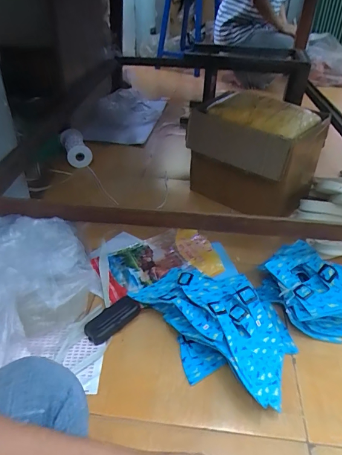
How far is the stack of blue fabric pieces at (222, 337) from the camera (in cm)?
67.7
